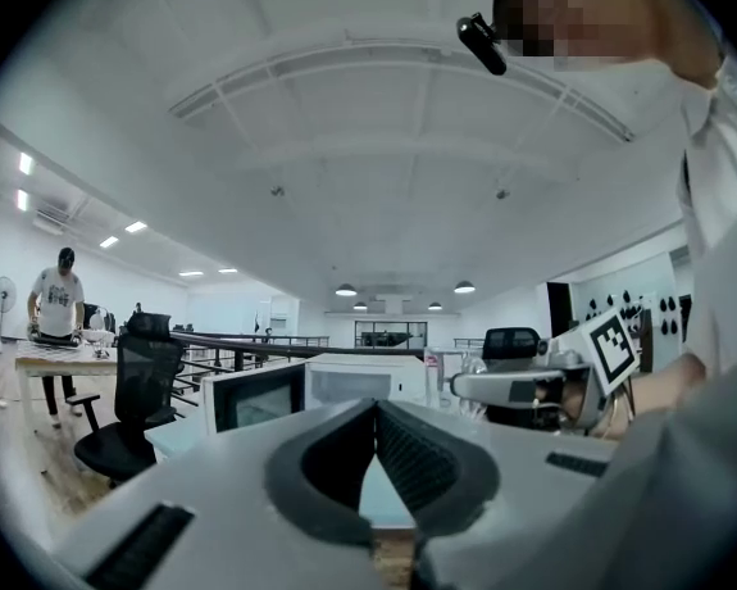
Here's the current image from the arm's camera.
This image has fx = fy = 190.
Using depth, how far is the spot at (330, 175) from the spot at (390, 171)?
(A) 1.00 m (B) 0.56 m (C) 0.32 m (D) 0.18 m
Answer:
A
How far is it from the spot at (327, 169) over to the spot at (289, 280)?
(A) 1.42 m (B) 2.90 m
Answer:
B
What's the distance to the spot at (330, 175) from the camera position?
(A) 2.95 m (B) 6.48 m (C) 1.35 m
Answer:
A
